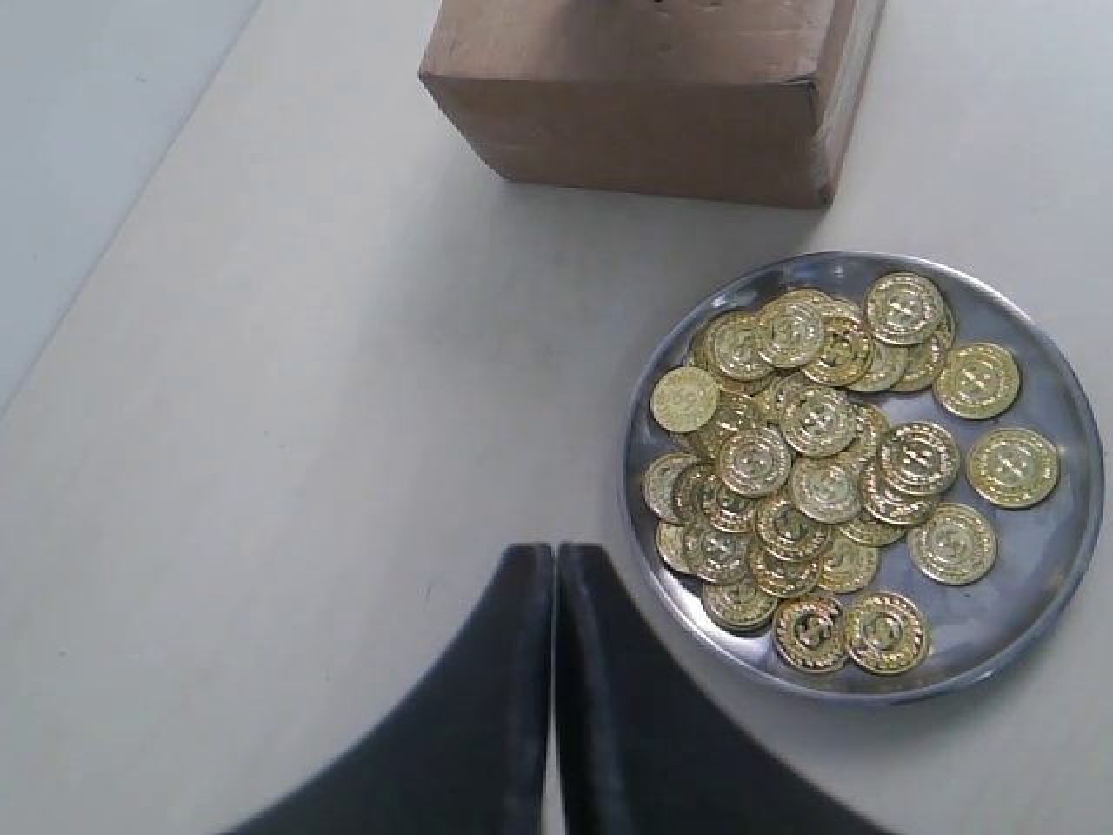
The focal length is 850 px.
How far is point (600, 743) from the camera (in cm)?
7.1
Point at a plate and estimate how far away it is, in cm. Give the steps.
Position in the image: (986, 621)
Endpoints: (840, 702), (884, 254)
Apparent size = √((884 - 840)² + (702 - 254)²) = 450 px
True size ≈ 19.9 cm
Depth = focal length × true size / apparent size = 850 × 19.9 / 450 = 37.6 cm
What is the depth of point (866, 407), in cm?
39.2
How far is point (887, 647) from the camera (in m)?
0.359
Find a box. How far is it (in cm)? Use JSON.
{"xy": [720, 100], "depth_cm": 36.0}
